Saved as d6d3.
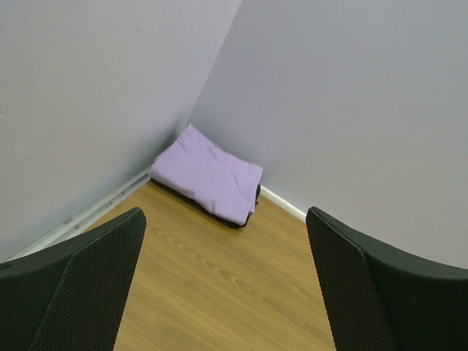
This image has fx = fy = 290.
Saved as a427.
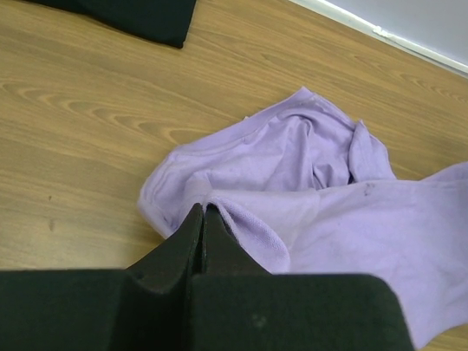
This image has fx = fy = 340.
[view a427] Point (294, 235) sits 33.6 cm from the camera.
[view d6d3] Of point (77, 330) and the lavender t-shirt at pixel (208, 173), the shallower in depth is point (77, 330).
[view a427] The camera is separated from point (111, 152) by 35.3 cm.
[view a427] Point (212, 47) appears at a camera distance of 45.8 cm.
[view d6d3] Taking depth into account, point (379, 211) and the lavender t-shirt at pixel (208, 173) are 46.1 cm apart.
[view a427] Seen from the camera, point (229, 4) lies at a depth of 50.1 cm.
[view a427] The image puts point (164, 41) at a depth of 42.2 cm.
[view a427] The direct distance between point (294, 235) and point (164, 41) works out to 28.5 cm.
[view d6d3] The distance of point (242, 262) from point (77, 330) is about 49.2 cm.
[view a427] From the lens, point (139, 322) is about 4.2 cm away.
